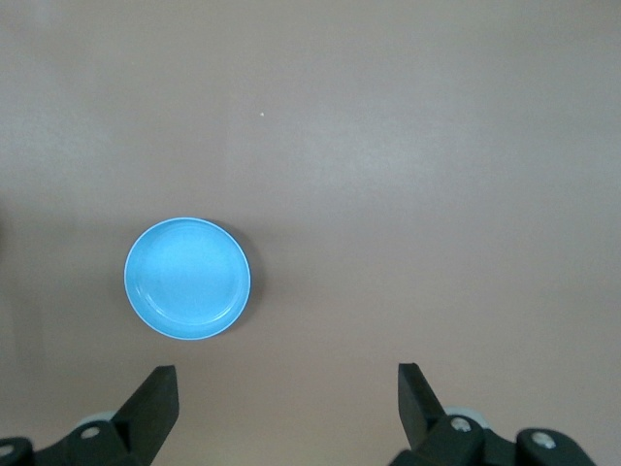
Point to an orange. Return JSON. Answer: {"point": null}
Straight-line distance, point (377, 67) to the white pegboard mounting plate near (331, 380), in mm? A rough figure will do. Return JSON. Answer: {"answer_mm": null}
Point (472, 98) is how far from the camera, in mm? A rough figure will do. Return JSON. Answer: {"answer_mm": 585}
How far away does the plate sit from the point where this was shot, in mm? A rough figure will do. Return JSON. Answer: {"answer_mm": 605}
